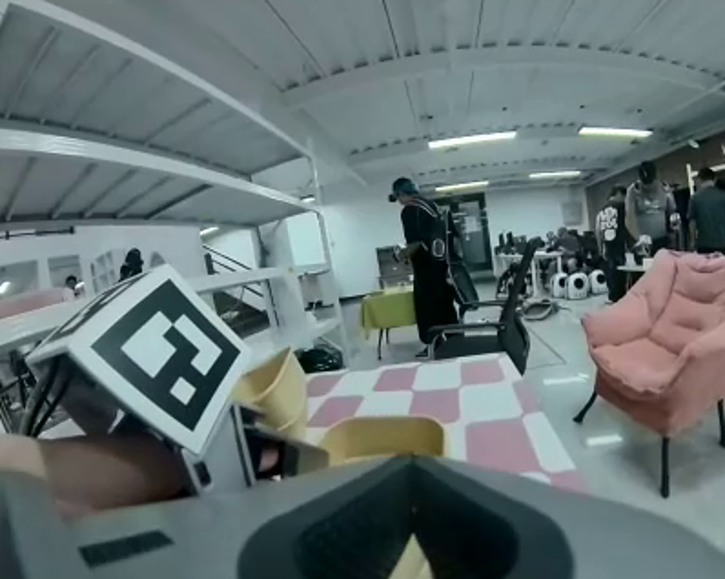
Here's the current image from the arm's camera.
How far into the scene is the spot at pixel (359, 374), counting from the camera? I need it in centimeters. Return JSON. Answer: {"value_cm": 48.4}
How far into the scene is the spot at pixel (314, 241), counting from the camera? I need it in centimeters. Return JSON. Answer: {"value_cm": 548.5}
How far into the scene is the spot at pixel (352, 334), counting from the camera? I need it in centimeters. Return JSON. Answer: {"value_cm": 366.1}
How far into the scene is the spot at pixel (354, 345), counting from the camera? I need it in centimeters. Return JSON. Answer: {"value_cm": 328.2}
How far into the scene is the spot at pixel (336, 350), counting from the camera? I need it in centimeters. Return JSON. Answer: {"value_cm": 212.1}
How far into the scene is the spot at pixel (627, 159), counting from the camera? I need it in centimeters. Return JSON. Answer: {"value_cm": 340.2}
